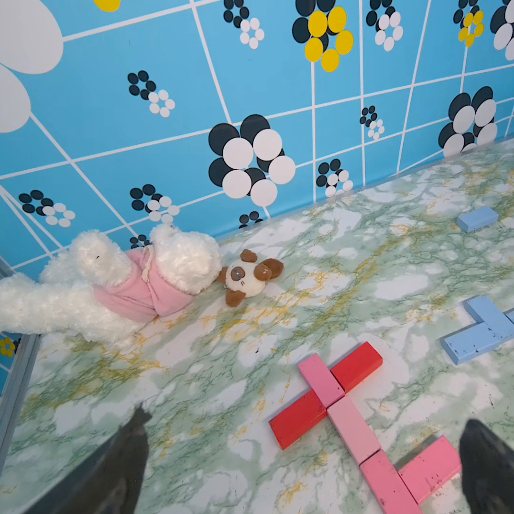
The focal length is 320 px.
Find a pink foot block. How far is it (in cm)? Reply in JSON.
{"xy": [433, 467], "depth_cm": 31.3}
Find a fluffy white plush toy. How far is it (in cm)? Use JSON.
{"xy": [102, 290], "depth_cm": 40.4}
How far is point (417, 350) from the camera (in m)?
0.416
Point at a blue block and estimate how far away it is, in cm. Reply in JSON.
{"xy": [484, 216], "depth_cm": 54.9}
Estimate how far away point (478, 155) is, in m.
0.711
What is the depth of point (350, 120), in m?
0.634
